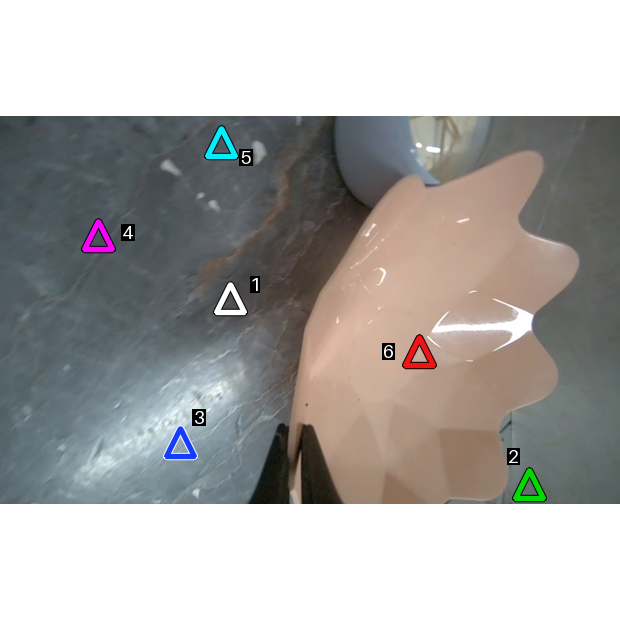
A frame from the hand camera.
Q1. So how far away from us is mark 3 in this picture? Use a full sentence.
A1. The camera depth at mark 3 is 13.8 cm.

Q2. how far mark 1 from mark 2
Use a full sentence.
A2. The straight-line distance between mark 1 and mark 2 is 53.7 cm.

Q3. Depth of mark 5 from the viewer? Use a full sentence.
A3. The z-distance from the camera to mark 5 is 11.5 cm.

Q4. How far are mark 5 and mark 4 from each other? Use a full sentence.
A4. The vector from mark 5 to mark 4 has a length of 7.5 cm.

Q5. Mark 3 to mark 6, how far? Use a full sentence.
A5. Mark 3 and mark 6 are 19.9 cm apart.

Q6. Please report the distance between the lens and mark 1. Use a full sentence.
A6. In this image, the depth of mark 1 is roughly 13.3 cm.

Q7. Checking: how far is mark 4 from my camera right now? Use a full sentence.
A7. The camera is separated from mark 4 by 10.3 cm.

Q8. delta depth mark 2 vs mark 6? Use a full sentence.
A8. The offset in depth of mark 2 relative to mark 6 is 15.0 cm.

